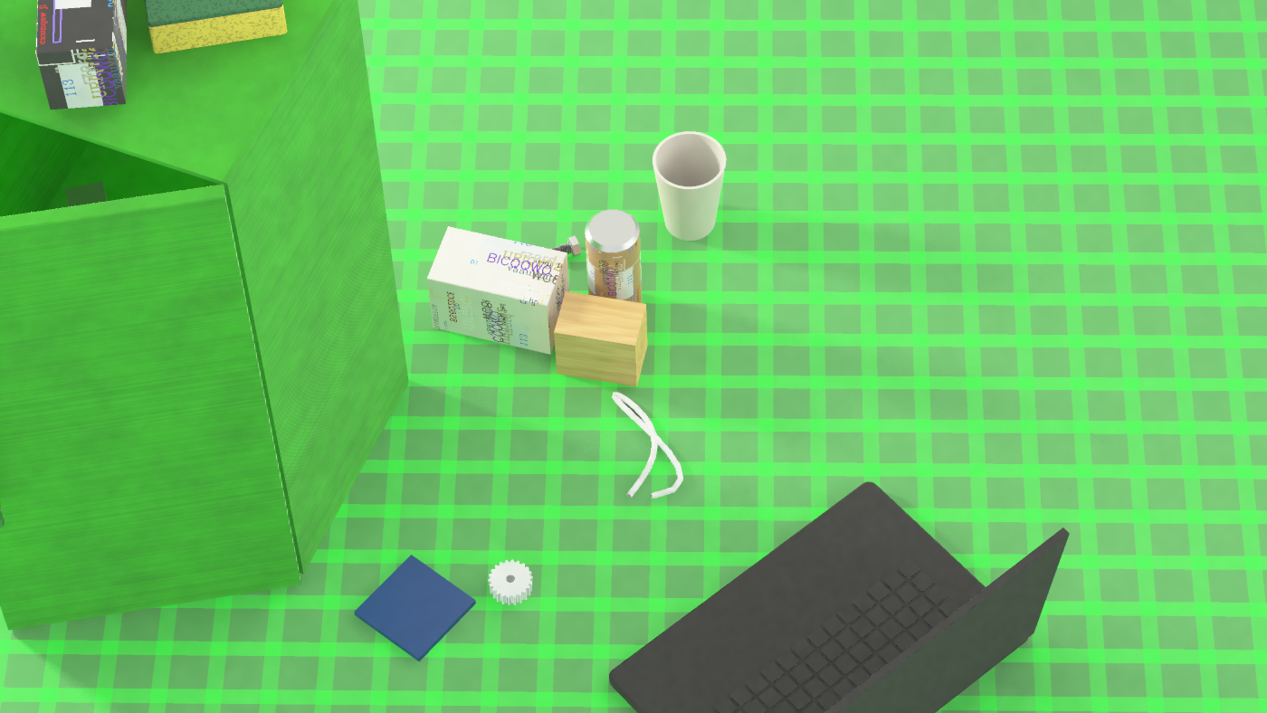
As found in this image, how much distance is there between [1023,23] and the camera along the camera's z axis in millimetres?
3568

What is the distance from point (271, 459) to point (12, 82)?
0.439m

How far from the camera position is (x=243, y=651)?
10.322 feet

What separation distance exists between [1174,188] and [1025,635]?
569 millimetres

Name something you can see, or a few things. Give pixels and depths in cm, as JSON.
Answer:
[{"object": "can", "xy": [614, 255], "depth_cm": 324.7}, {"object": "gear", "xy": [510, 582], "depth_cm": 318.3}]

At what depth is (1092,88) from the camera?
3.515 metres

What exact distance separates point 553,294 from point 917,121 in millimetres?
466

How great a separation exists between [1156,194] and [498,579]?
2.639 ft

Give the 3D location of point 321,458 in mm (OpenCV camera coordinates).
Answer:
(-291, 95, 3138)

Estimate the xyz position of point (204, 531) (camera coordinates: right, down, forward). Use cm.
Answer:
(-39.2, 16.0, 308.2)

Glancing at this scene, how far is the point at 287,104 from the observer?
2772mm

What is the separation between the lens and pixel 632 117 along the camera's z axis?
11.501 ft

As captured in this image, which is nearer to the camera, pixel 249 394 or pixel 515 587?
pixel 249 394

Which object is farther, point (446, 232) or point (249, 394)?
point (446, 232)

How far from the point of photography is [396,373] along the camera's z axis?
3.272 metres

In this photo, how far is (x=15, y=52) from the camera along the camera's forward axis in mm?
2786

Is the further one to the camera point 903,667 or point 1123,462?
point 1123,462

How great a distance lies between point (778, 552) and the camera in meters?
3.182
